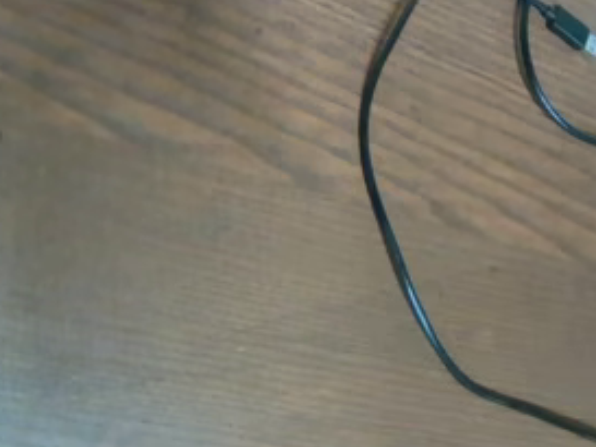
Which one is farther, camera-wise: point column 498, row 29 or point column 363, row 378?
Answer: point column 498, row 29
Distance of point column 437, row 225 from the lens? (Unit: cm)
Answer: approximately 38.5 cm
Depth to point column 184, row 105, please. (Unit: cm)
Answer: approximately 33.1 cm
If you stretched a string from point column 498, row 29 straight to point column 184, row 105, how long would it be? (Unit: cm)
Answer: approximately 19.6 cm
